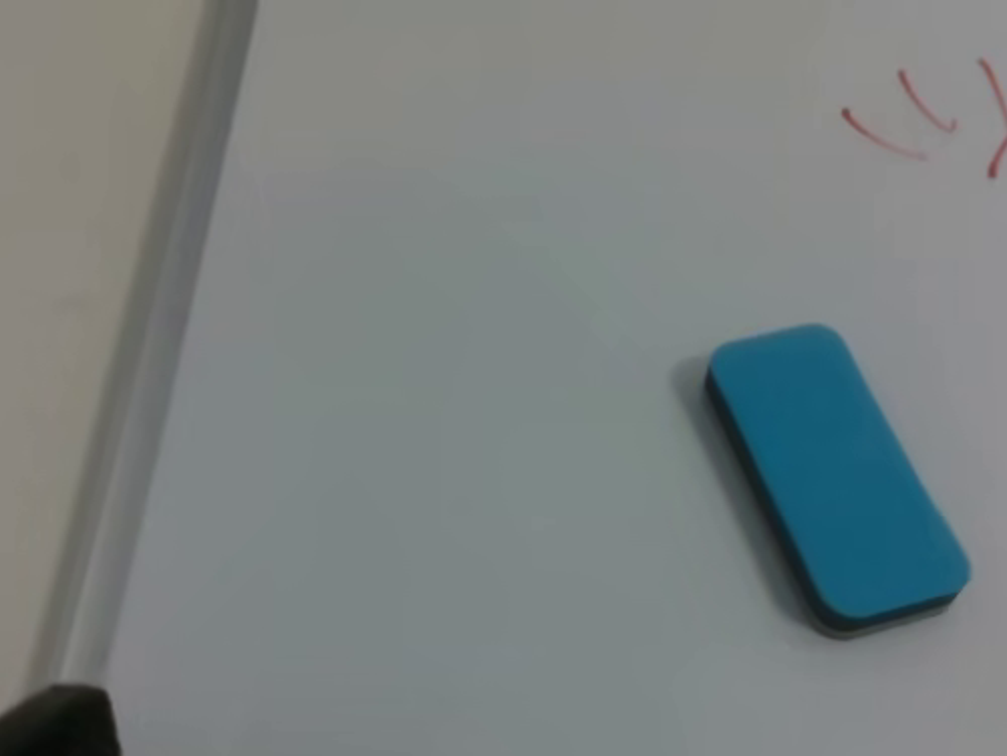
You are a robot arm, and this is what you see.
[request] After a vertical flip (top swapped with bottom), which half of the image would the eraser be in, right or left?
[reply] Right.
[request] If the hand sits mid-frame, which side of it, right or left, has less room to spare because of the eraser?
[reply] Right.
